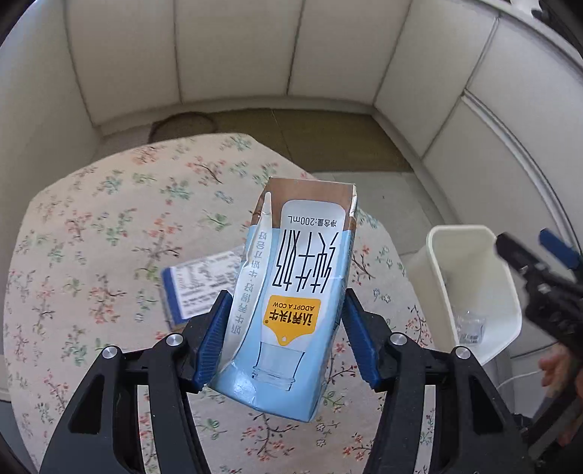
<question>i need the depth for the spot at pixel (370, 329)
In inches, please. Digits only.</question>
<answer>3.3</answer>
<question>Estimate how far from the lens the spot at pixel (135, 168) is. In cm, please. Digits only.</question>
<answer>26.9</answer>
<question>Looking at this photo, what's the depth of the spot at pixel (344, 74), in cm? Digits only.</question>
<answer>73.1</answer>
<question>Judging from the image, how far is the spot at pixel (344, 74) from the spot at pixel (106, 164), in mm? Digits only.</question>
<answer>860</answer>
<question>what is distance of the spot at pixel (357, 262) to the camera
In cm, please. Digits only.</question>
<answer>26.3</answer>
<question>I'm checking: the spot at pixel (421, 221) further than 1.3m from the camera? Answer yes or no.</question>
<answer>No</answer>
